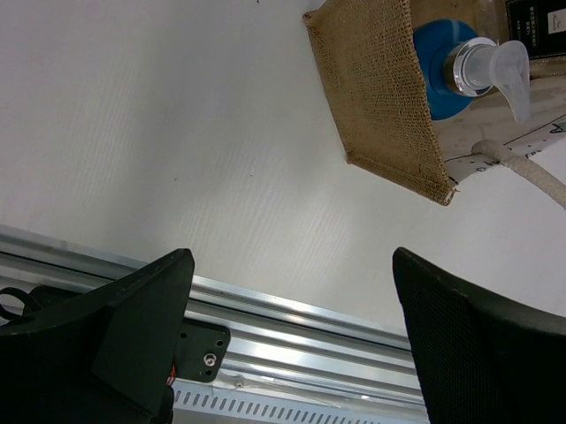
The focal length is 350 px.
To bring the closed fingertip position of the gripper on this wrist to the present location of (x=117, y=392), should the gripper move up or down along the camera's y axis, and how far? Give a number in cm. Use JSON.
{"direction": "down", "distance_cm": 2.7}

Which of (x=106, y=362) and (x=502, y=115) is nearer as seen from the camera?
(x=106, y=362)

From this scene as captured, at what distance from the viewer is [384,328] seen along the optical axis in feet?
1.402

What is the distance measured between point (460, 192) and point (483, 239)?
0.075 m

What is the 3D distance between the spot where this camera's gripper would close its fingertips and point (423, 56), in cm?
13.7

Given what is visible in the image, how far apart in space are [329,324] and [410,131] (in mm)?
281

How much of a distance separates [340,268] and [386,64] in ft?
0.787

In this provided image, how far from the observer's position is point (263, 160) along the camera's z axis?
332 mm

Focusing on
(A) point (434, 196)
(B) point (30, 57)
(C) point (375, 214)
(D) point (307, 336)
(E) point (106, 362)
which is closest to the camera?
(E) point (106, 362)

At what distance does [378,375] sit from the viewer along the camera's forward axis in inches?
17.47

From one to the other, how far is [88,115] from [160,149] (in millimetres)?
63

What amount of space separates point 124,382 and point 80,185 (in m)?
0.268

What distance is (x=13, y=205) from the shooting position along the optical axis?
302 millimetres

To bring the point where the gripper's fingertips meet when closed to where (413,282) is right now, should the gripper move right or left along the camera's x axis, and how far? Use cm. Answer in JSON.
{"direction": "right", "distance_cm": 4.5}

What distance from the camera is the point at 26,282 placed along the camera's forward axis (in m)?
0.322

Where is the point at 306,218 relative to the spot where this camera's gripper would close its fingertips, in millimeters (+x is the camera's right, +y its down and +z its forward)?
(18, -13, 210)

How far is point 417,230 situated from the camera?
390 millimetres

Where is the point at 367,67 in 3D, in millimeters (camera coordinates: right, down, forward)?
(51, -93, 220)

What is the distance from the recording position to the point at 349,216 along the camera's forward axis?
0.368 meters

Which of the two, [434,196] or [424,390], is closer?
[424,390]

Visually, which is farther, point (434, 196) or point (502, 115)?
point (502, 115)

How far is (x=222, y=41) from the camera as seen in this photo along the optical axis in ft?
0.962

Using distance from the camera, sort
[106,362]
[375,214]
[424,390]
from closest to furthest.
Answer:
[106,362] → [424,390] → [375,214]

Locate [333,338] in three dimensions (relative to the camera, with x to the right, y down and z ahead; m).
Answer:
(0.056, 0.154, 0.419)

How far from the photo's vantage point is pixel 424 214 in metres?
0.384

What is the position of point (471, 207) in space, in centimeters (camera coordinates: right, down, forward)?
(21.1, -0.6, 39.4)

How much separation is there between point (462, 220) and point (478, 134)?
16.8 centimetres
